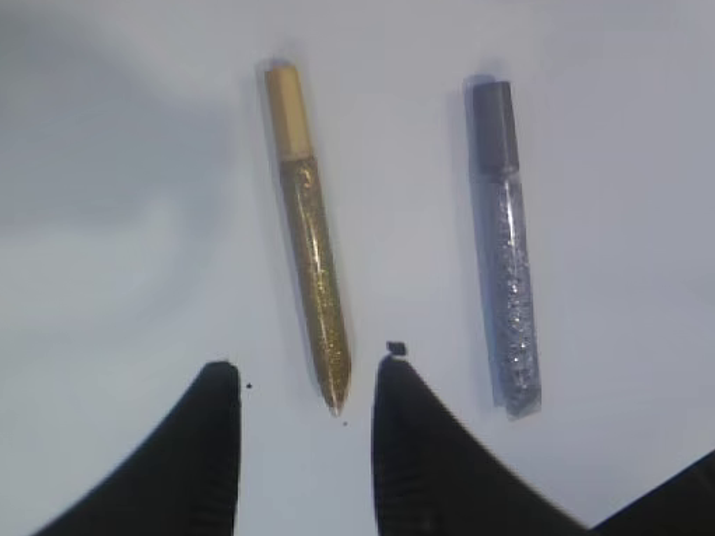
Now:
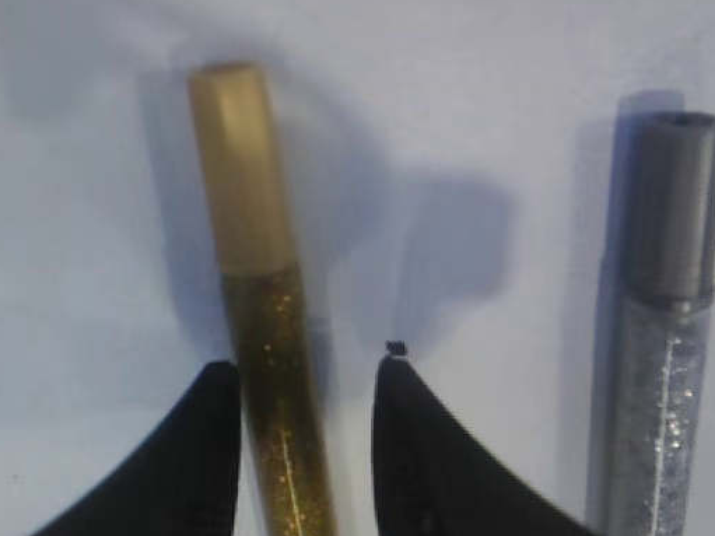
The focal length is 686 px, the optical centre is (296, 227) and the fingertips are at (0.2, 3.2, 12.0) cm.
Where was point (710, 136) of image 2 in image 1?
[500, 86]
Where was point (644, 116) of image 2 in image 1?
[476, 86]
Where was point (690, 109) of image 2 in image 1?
[497, 81]
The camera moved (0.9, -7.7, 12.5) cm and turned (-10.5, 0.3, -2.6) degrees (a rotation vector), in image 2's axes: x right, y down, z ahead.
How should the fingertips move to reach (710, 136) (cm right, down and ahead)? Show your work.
Match in image 1: (500, 86)
Lens distortion: small
Corrected for the turn = (500, 86) rotated by (10.5, -0.3, 2.6) degrees = (517, -41)
Disparity in x = 517 - 710 = -193 px
Pixels from centre = 517 - 296 = 221 px
Depth = (focal length * move right - pixels from centre * move ahead) / disparity = (686 * 0.9 - 221 * 12.5) / (-193) = (617.4 - 2762.5) / (-193) = -2145.1 / (-193) = 11.1 cm
Right of the camera = (x - centre x) * depth / focal length = (710 - 296) * 11.1 / 686 = 6.7 cm
Down from the camera = (y - centre y) * depth / focal length = (136 - 227) * 11.1 / 686 = -1.5 cm
From the fingertips = (right, down, depth) - fingertips = (6.7, -1.5, 11.1) - (0.2, 3.2, 12.0) = (6.5, -4.7, -0.9) cm
Would the fingertips close on that exact spot? no
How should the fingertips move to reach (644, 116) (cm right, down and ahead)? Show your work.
Match in image 1: (476, 86)
Lens distortion: small
Corrected for the turn = (476, 86) rotated by (10.5, -0.3, 2.6) degrees = (492, -42)
Disparity in y = -42 - 116 = -158 px
Pixels from centre = -42 - 227 = -269 px
Depth = (focal length * move down - pixels from centre * move ahead) / disparity = (686 * (-7.7) - (-269) * 12.5) / (-158) = (-5282.2 - (-3362.5)) / (-158) = -1919.7 / (-158) = 12.2 cm
Right of the camera = (x - centre x) * depth / focal length = (644 - 296) * 12.2 / 686 = 6.2 cm
Down from the camera = (y - centre y) * depth / focal length = (116 - 227) * 12.2 / 686 = -2.0 cm
From the fingertips = (right, down, depth) - fingertips = (6.2, -2.0, 12.2) - (0.2, 3.2, 12.0) = (6.0, -5.2, 0.2) cm
Would the fingertips close on that exact spot? no
